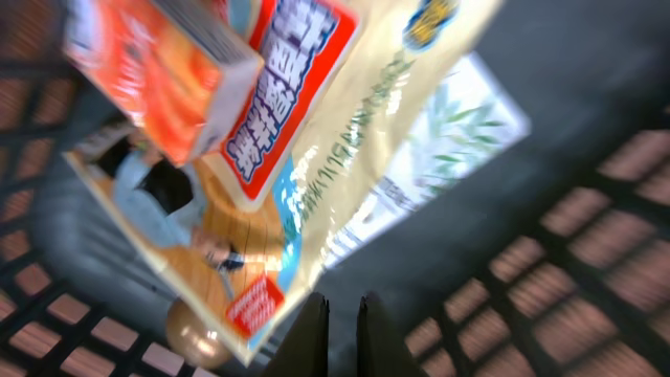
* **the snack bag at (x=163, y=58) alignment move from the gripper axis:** Left 6.1 cm, then up 6.1 cm
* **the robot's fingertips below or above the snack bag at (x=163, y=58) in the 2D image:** Below
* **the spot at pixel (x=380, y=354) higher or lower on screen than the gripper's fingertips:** Lower
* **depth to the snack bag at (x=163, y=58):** 12.1 cm
